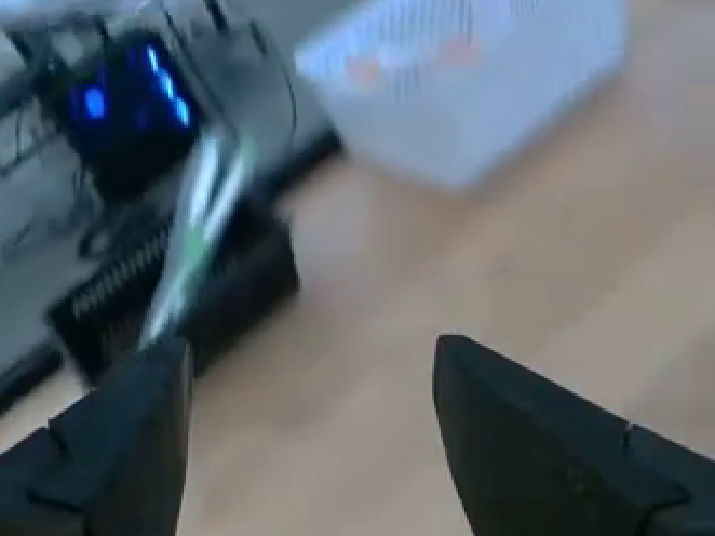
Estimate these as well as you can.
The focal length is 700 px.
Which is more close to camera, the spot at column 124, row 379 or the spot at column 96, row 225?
spot at column 124, row 379
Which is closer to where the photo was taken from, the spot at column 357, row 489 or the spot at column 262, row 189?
spot at column 357, row 489
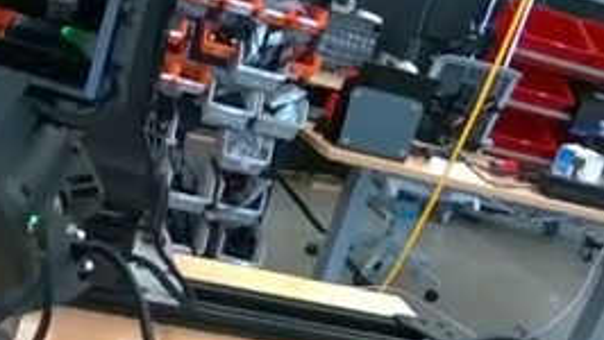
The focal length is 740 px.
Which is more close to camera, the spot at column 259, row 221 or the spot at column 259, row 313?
spot at column 259, row 313
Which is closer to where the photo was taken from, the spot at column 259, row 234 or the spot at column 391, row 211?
spot at column 259, row 234
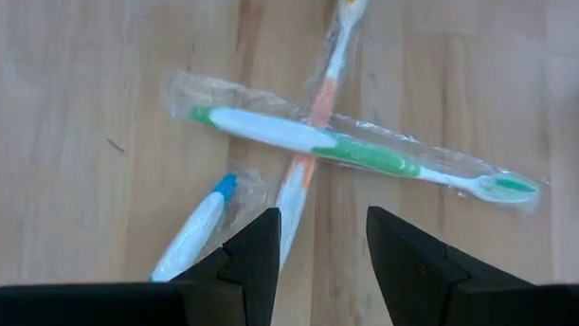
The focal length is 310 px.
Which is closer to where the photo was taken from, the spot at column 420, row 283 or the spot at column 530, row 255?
spot at column 420, row 283
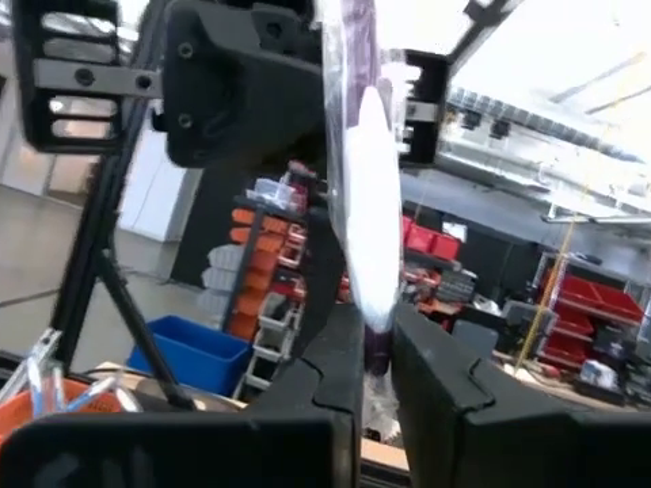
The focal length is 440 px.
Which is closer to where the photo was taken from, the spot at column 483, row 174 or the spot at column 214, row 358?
spot at column 214, row 358
